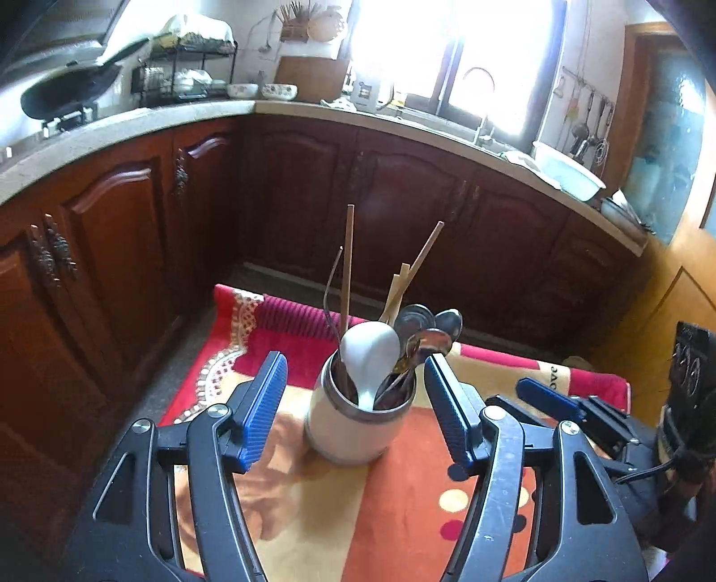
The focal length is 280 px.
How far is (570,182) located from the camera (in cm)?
75.3

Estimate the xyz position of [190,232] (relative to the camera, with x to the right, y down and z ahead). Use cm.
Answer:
(-50.8, -19.0, 73.7)

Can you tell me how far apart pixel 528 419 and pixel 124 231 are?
2.439ft

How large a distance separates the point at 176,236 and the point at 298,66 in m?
1.094

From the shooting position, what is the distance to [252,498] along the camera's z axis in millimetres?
215

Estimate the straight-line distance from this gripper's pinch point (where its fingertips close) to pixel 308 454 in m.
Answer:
0.209

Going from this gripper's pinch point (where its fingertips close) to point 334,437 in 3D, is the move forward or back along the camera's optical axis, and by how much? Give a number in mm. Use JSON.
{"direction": "forward", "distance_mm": 104}

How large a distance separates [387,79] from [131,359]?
1424mm

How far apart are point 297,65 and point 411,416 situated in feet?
5.108

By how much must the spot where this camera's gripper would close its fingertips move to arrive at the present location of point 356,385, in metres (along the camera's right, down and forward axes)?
(0.002, 0.047, 0.107)

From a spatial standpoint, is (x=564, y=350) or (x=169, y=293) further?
(x=564, y=350)

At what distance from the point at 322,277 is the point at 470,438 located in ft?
3.683

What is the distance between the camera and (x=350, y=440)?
0.752 feet

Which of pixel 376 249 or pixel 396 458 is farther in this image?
pixel 376 249

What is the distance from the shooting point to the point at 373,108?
1.035 metres

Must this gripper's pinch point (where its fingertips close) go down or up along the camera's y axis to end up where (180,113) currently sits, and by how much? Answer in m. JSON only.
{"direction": "up", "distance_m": 0.474}

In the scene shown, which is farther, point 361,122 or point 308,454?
point 361,122

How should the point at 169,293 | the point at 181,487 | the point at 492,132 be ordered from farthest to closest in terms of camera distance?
the point at 492,132, the point at 169,293, the point at 181,487

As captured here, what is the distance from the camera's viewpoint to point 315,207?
976mm

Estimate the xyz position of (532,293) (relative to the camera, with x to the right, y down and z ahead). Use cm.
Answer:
(74.4, -0.1, 98.2)

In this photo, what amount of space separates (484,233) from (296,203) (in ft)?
2.298

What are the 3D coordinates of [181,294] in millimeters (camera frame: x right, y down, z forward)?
(-565, 2, 780)

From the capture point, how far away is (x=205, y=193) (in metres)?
0.747

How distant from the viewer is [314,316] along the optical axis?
1.215ft

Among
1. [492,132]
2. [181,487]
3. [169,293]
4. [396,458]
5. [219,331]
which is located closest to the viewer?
[181,487]

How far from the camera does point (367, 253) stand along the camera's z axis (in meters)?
1.056

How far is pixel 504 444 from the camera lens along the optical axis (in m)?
0.064
